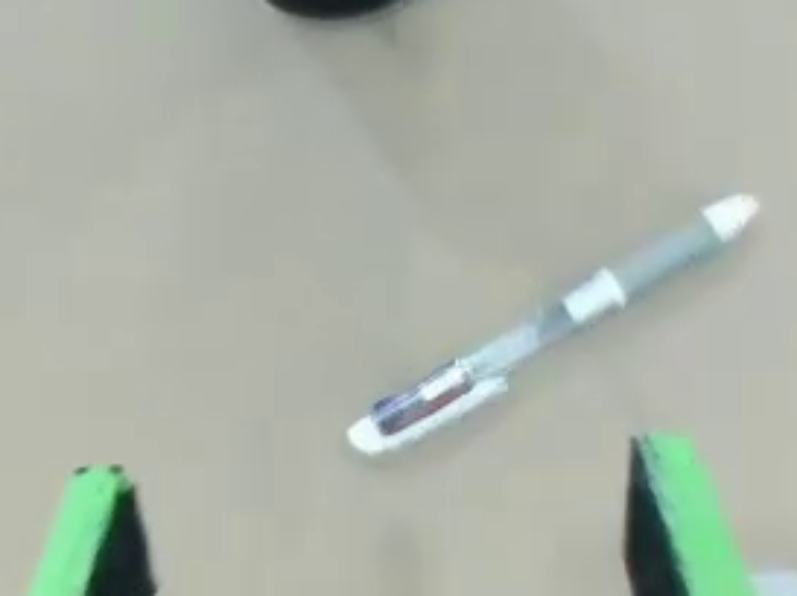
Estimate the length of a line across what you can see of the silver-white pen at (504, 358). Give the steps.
Physical size ≈ 14.4 cm
Opposite edges: (356, 447), (758, 208)
Size in the image = sqrt((758 - 356)^2 + (447 - 208)^2) = 468 px
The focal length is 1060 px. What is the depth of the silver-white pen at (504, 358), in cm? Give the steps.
Depth = focal length * physical size / size in the image = 1060 * 14.4 / 468 = 32.6 cm
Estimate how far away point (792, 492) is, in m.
0.289
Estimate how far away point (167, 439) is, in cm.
33.4
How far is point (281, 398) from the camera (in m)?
0.330
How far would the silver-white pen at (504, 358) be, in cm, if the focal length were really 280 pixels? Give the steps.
Depth = focal length * physical size / size in the image = 280 * 14.4 / 468 = 8.6 cm
